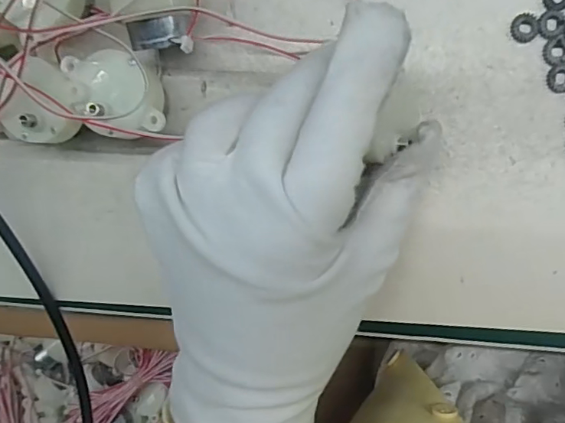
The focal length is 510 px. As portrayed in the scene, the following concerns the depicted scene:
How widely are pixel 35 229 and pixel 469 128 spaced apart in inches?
7.58

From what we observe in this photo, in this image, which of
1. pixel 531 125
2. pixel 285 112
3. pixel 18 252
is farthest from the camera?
pixel 18 252

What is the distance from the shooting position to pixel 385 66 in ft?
0.526

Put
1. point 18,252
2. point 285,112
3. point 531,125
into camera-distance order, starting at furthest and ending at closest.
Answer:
point 18,252 → point 531,125 → point 285,112

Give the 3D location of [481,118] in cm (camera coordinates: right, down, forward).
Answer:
(8.2, -3.7, 20.7)

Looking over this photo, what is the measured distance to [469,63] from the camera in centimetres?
20.7

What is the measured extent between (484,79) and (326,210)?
9.7cm

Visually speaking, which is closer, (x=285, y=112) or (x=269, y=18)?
(x=285, y=112)

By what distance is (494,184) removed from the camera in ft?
0.676

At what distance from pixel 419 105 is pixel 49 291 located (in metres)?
0.184

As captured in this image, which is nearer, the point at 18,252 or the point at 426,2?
the point at 426,2

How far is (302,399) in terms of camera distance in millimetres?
188

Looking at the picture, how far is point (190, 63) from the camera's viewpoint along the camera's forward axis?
22.7 cm

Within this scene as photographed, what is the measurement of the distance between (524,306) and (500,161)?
0.062 metres

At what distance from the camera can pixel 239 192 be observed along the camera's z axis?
0.166m

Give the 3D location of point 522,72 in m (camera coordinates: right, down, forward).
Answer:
(0.097, -0.055, 0.204)

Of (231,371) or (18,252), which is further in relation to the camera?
(18,252)

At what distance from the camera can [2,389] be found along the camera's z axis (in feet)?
1.420

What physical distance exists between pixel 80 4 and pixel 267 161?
0.360 feet

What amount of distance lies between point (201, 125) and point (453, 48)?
106 millimetres

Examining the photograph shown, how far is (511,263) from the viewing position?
0.207 meters

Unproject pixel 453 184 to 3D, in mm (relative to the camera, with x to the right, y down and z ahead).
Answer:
(72, -10, 208)

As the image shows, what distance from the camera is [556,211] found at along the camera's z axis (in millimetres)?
202
